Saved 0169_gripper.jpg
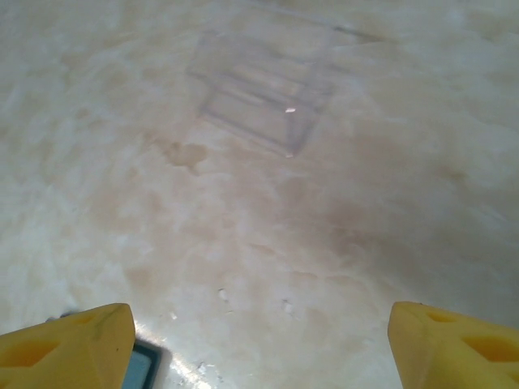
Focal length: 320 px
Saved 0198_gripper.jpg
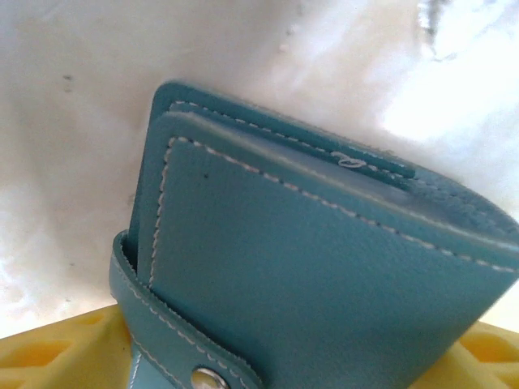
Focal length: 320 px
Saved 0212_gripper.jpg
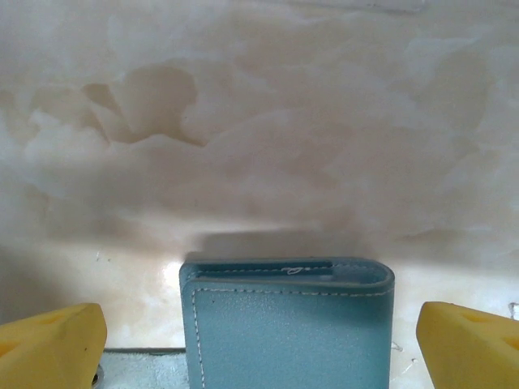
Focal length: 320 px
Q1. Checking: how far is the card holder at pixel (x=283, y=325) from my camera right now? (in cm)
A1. 10.4 cm

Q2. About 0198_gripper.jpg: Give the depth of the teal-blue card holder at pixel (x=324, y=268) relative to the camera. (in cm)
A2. 5.6 cm

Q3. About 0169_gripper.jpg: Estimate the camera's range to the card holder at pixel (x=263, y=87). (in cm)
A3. 29.3 cm

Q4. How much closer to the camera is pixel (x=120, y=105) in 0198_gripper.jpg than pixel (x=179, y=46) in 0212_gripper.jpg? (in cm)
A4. 3.5 cm

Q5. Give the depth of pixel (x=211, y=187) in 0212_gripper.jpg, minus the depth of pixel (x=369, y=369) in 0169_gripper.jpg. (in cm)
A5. -8.9 cm

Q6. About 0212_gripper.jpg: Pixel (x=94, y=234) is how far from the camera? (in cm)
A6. 12.4 cm

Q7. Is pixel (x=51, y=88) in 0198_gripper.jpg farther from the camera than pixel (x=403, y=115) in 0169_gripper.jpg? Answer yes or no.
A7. no

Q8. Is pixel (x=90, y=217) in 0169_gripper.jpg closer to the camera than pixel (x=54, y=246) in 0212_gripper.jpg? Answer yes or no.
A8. no

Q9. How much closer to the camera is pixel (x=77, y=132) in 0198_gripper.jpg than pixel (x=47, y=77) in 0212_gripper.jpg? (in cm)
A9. 3.5 cm

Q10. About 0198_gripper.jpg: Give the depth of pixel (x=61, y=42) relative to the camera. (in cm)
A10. 6.6 cm

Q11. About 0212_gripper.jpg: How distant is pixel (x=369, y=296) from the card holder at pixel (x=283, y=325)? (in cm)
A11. 2.9 cm

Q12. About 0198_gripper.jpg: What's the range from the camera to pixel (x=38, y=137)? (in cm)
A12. 7.7 cm

